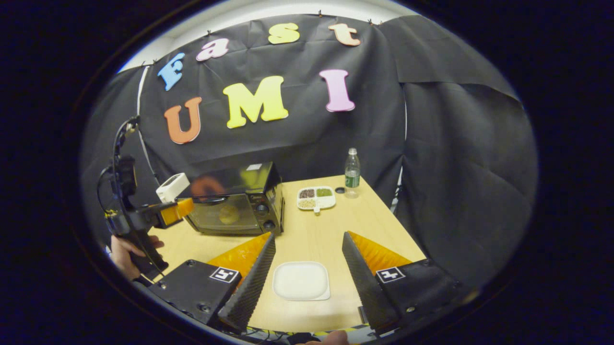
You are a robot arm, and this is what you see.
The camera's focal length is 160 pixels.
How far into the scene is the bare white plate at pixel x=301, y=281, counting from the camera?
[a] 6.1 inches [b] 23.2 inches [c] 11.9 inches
c

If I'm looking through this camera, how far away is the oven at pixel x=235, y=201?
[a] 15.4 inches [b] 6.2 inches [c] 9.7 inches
a

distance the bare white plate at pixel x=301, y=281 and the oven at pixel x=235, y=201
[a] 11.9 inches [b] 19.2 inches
a

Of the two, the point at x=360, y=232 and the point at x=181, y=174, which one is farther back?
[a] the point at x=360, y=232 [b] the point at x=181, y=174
b

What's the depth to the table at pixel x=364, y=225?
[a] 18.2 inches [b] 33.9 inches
a

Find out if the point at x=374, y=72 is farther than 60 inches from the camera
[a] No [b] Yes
a

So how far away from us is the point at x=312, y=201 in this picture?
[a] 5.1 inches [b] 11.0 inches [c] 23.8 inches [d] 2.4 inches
c

